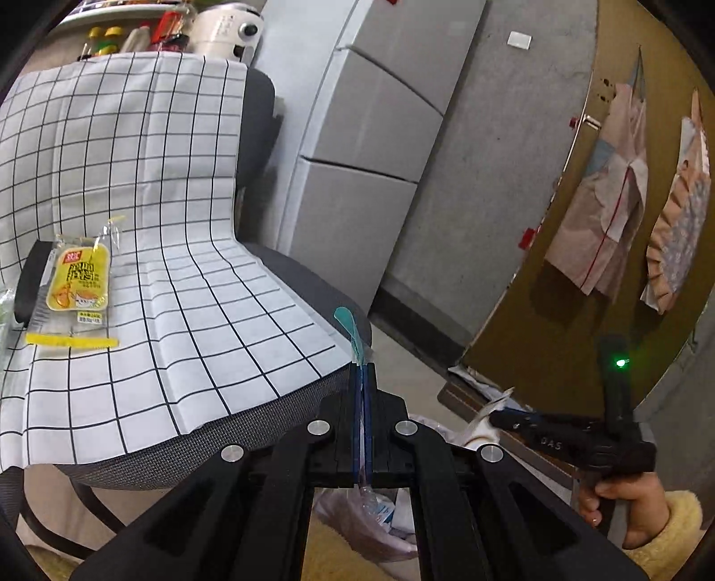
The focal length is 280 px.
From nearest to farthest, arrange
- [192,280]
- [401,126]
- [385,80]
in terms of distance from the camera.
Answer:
[192,280] < [385,80] < [401,126]

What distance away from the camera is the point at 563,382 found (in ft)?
2.473

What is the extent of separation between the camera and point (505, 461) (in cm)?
6.0

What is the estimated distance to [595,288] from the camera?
0.624 metres

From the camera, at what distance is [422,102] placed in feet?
2.038

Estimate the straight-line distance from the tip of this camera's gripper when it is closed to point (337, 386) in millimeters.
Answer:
141

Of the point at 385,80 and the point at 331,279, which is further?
the point at 331,279

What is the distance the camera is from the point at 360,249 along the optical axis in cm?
83.6

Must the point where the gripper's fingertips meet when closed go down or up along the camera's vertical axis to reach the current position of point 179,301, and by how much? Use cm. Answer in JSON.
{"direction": "up", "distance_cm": 3.9}

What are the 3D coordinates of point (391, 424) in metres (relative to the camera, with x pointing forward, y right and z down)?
(0.082, 0.010, 0.038)

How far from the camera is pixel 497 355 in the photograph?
0.890 meters

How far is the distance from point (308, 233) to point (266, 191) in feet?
0.526

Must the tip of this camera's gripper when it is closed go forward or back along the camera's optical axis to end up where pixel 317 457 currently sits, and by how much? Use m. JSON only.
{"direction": "back", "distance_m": 0.061}

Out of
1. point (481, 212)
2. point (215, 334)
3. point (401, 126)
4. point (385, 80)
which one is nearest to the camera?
point (215, 334)

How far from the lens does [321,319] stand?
0.320 metres

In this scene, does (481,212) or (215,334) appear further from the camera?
(481,212)

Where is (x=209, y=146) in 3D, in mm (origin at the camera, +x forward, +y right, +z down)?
(356, -253, -266)

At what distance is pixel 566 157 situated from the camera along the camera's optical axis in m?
0.614

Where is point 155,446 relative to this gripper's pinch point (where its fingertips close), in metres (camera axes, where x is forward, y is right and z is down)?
(0.005, -0.144, 0.066)

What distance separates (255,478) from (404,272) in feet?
3.554

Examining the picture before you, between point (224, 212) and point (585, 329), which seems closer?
point (224, 212)

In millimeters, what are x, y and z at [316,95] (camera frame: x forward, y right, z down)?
(450, -91, -438)

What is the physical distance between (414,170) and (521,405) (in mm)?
935

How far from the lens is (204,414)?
174mm

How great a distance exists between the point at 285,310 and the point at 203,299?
0.339 feet

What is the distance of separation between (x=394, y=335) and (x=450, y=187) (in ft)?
2.129

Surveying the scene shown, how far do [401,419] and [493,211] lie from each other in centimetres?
94.2
